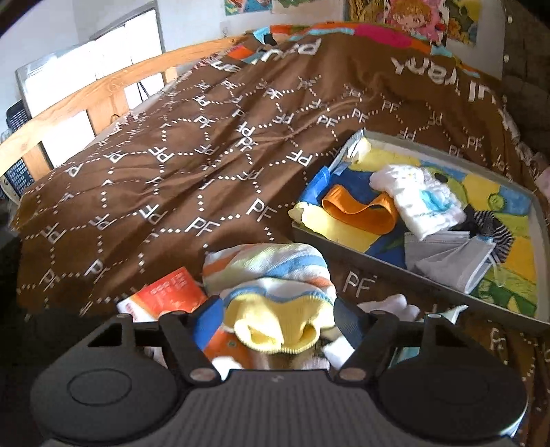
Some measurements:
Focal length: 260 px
| measured depth of the point at column 228, row 329 | 0.19 meters |
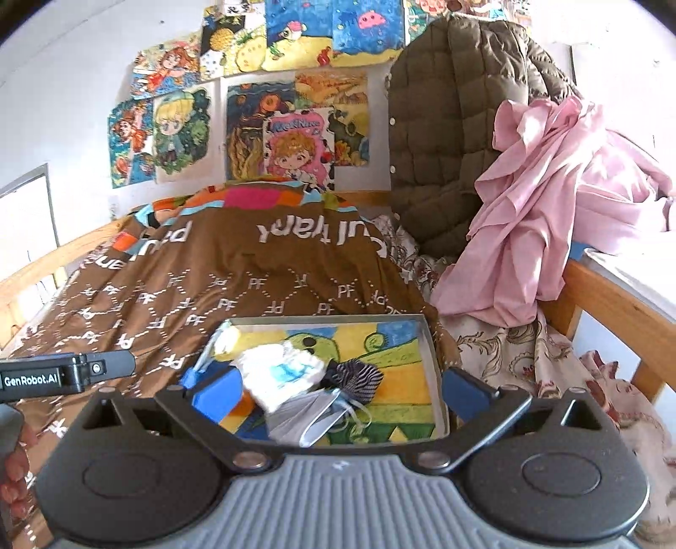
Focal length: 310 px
| measured depth of the point at column 551, row 316 | 0.41 meters |
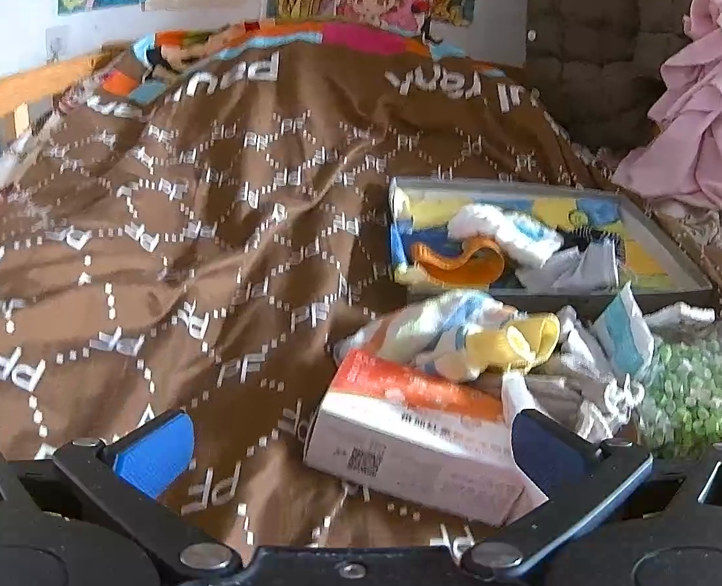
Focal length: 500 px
| measured depth of the point at column 29, row 262 | 0.30 meters |
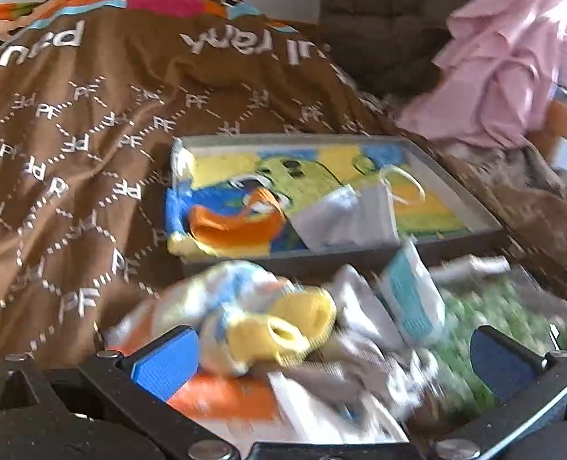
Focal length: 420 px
| measured depth of the point at column 423, row 27 | 0.74 meters |
